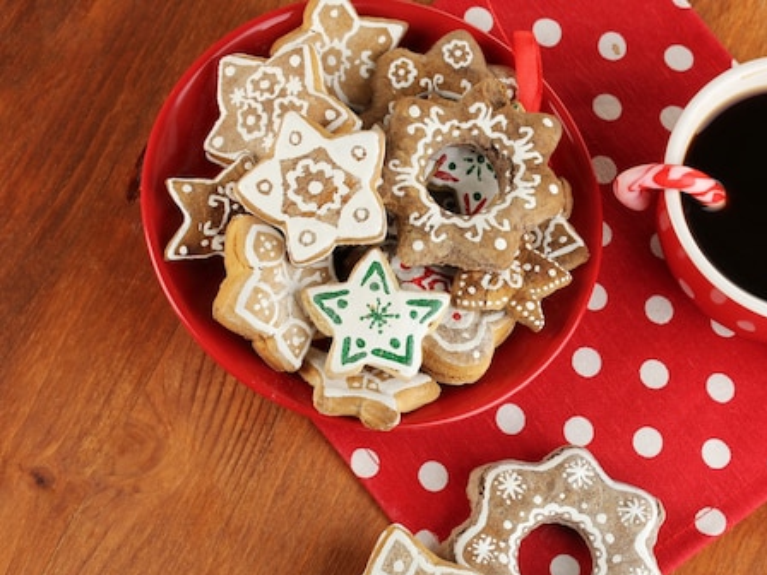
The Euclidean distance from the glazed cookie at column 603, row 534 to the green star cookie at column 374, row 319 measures 13.6 centimetres.
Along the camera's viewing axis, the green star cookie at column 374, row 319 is 64.9 centimetres out.
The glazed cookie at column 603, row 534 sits 70.9 centimetres from the camera.
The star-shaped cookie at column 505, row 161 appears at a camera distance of 65.9 centimetres.
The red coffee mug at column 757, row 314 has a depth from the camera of 66.7 centimetres.
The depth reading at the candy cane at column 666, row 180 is 65.8 centimetres.
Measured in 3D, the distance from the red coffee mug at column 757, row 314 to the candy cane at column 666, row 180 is 6.2 centimetres.
